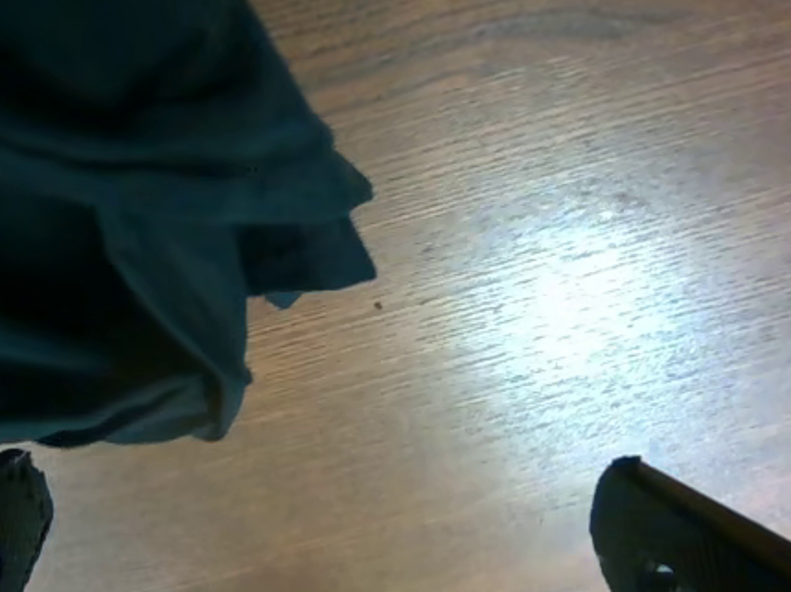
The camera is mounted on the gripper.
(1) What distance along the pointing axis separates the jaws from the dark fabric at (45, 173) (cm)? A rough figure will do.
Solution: 11 cm.
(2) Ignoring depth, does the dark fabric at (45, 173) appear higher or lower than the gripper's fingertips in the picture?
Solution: Higher.
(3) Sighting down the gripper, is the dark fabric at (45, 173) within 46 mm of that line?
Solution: no
